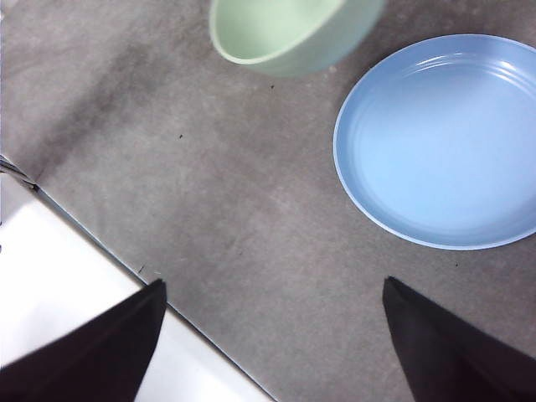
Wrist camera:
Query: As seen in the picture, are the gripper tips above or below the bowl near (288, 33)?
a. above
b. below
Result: b.
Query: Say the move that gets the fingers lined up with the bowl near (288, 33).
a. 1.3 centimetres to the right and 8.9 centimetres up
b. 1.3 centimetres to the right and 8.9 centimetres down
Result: a.
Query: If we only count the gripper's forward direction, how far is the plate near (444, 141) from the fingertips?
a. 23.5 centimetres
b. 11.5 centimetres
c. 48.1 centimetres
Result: a.
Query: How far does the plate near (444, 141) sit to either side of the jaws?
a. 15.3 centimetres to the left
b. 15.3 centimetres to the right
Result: b.
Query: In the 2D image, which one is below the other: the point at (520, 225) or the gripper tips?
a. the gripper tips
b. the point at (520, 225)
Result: a.
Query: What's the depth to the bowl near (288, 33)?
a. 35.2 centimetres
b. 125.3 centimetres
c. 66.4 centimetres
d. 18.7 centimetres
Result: a.
